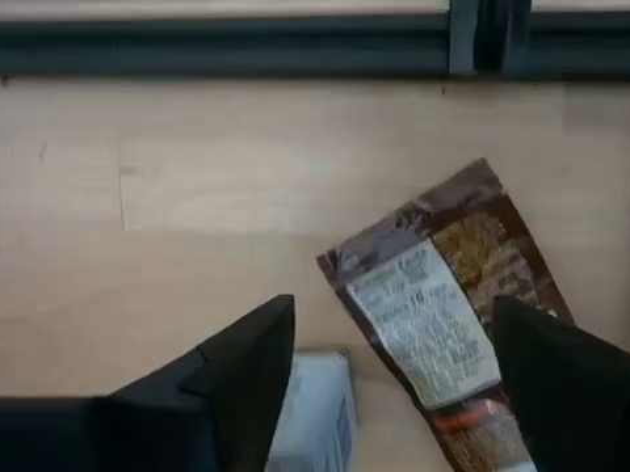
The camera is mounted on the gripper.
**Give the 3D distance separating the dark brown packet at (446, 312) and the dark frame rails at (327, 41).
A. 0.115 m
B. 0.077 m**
A.

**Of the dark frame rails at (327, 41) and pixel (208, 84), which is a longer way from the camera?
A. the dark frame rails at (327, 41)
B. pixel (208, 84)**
B.

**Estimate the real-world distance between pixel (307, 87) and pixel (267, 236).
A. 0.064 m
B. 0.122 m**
A.

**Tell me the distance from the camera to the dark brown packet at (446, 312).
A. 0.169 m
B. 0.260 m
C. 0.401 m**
A.

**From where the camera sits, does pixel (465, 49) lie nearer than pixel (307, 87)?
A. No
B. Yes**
B.

